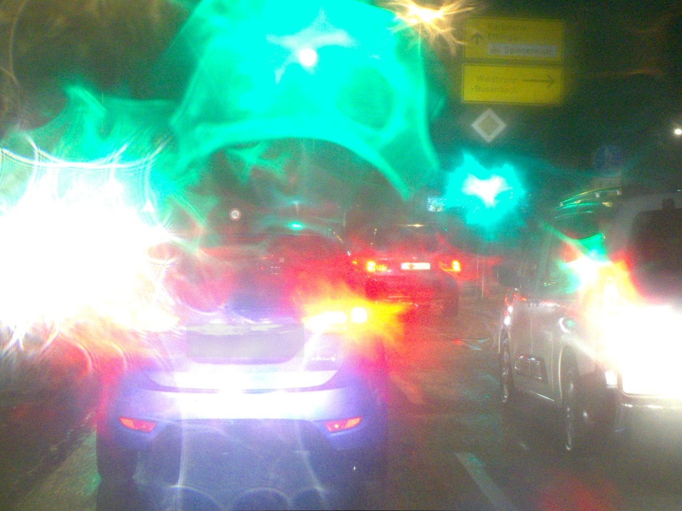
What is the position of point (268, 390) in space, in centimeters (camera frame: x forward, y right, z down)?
(794, -39, 73)

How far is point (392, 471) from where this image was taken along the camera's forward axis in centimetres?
792

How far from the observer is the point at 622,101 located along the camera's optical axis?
3250 cm

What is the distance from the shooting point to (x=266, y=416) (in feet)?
25.9

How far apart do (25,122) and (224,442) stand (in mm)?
41395

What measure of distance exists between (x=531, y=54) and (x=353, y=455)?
83.9ft

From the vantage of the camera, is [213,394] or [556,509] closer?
[213,394]

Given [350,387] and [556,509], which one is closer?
[350,387]

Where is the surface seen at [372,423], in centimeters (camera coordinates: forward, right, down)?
(797, 17, 91)

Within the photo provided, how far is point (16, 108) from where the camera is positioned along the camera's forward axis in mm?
47563

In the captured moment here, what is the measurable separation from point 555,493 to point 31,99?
41456mm

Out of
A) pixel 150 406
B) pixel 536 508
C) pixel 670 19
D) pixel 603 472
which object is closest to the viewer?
pixel 150 406

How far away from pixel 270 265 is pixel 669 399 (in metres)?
2.64

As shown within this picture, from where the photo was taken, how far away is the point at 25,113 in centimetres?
4770

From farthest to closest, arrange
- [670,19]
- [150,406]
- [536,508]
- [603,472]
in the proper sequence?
[670,19] > [603,472] > [536,508] > [150,406]

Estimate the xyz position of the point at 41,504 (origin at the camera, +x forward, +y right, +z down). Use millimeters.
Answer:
(7977, -1635, 1352)

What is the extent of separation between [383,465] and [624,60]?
21.8 meters

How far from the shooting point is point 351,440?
313 inches

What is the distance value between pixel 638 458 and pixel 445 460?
4.89 ft

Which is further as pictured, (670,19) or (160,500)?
(670,19)

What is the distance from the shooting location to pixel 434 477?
8.00 meters

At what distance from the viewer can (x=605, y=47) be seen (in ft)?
93.7

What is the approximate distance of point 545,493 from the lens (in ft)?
28.3
